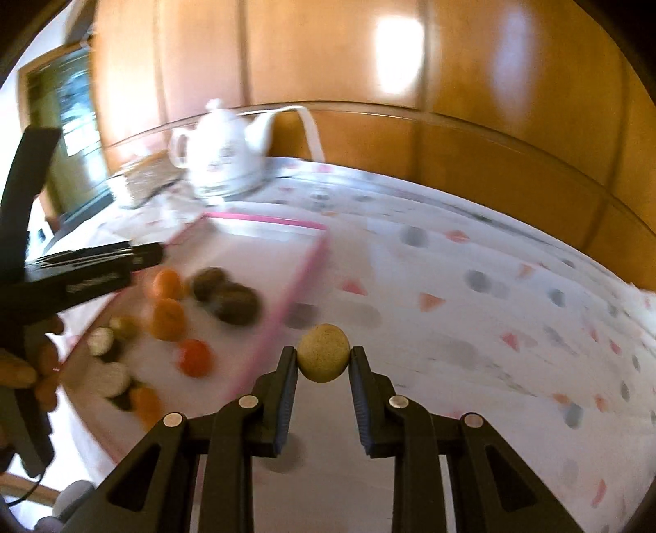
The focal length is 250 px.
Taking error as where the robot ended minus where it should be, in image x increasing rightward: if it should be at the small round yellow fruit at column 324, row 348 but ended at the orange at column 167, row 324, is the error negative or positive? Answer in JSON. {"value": "negative"}
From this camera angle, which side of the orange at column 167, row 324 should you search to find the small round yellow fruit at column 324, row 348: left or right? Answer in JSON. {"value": "right"}
